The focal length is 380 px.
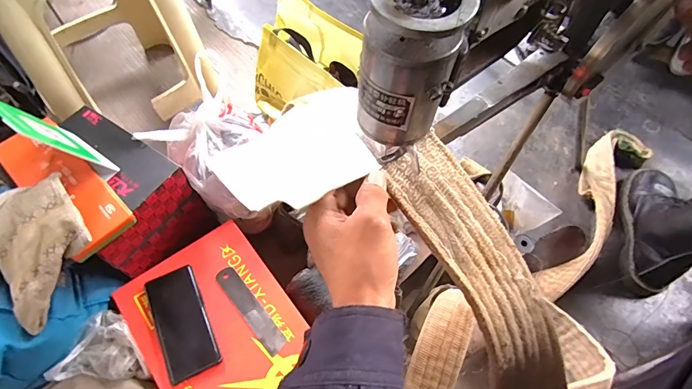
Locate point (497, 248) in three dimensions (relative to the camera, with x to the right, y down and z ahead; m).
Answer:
(0.134, 0.048, 0.342)

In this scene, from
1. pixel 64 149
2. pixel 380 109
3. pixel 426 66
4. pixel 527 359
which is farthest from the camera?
pixel 64 149

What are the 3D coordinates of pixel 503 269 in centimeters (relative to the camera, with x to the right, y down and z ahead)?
(13.9, 6.6, 34.0)

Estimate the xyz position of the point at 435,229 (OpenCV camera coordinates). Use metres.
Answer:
(0.078, 0.031, 0.335)

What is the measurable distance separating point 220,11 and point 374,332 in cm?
110.3

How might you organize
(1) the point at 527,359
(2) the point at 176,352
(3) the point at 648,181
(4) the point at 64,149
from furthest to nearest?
(3) the point at 648,181 > (2) the point at 176,352 > (4) the point at 64,149 > (1) the point at 527,359

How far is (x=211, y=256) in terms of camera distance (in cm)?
63.0

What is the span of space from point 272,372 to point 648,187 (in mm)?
815

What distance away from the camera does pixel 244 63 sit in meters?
1.01

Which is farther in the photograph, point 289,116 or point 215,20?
point 215,20

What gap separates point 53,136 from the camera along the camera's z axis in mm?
492

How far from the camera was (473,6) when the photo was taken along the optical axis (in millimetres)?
206

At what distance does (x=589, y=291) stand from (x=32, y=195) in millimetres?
931

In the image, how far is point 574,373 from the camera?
633mm

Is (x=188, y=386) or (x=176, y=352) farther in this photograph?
(x=176, y=352)

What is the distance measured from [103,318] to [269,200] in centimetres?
43.7

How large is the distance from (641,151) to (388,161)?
0.81 m

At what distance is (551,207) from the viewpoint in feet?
2.37

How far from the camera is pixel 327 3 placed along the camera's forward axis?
1117 mm

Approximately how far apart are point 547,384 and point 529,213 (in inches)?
17.55

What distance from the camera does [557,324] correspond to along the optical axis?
2.226 feet

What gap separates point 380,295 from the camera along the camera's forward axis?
27.4 cm

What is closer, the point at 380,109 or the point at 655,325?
the point at 380,109
